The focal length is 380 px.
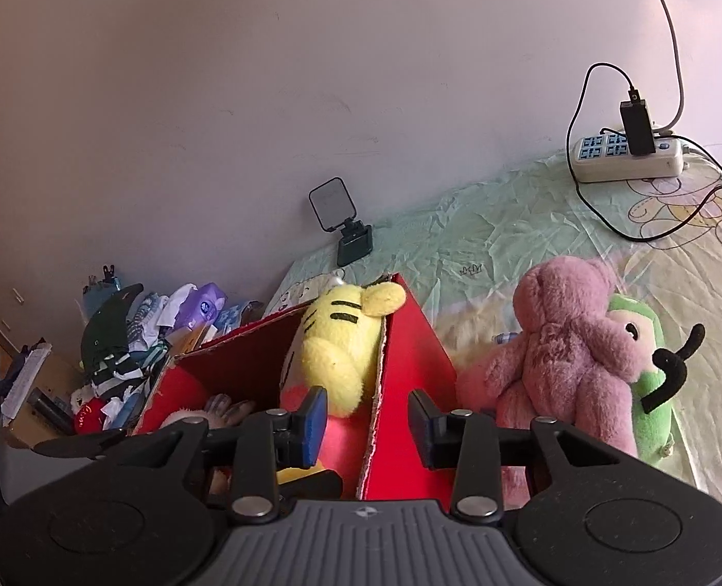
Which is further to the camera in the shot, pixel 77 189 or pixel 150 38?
pixel 77 189

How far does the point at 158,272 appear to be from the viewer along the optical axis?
93.4 cm

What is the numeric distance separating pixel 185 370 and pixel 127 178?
0.600 meters

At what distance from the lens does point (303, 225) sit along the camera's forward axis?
2.498ft

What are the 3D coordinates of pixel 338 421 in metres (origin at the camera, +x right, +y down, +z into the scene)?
(-0.013, 0.073, 0.211)

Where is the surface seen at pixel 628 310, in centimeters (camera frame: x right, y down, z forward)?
(18.2, 1.1, 21.6)

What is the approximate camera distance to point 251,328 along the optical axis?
0.364 m

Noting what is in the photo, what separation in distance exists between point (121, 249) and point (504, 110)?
0.977m

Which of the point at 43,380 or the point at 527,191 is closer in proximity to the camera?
the point at 527,191

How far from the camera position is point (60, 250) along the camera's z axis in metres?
0.962

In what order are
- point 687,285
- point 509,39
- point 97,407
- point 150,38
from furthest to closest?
1. point 97,407
2. point 150,38
3. point 509,39
4. point 687,285

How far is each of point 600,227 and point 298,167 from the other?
51.9cm

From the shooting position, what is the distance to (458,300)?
1.434 ft

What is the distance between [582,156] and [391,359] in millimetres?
439

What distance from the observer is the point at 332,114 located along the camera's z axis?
1.992 feet

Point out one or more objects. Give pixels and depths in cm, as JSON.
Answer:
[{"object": "pink bear plush", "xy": [558, 359], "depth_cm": 19.6}, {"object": "green plush", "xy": [645, 369], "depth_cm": 18.1}]

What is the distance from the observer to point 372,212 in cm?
71.4

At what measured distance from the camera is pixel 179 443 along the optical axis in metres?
0.075
